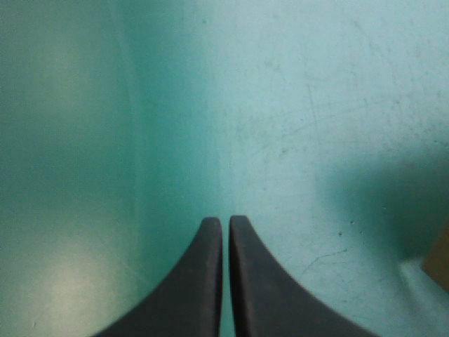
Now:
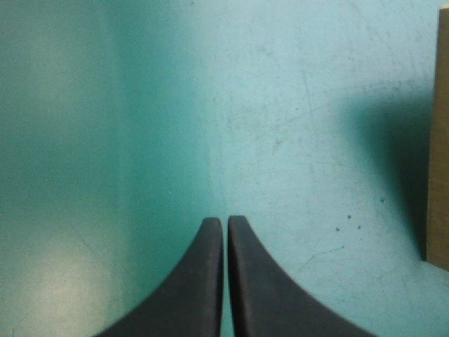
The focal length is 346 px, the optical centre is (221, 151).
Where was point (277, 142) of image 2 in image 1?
[283, 150]
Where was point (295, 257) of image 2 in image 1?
[299, 259]
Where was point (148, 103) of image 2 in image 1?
[163, 113]
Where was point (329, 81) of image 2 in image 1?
[332, 93]
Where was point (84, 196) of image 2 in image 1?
[102, 198]
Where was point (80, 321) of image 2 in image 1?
[97, 316]
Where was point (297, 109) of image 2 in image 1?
[302, 119]
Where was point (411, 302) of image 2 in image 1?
[410, 304]
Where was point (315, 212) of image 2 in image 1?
[318, 217]
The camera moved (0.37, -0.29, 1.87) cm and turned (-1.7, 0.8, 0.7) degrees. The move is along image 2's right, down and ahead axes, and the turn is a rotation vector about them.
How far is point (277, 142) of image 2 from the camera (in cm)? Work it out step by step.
In image 1: (283, 150)
Lens distortion: small
Corrected for the turn = (283, 150) rotated by (1.7, -0.8, -0.7) degrees = (278, 139)
Parallax in y = 139 - 142 = -3 px, too small to triangulate
Depth ≈ 28.3 cm
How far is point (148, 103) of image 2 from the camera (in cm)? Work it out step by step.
In image 1: (163, 113)
Lens distortion: small
Corrected for the turn = (163, 113) rotated by (1.7, -0.8, -0.7) degrees = (157, 103)
Parallax in x = 157 - 148 = 9 px, too small to triangulate
Depth ≈ 28.4 cm
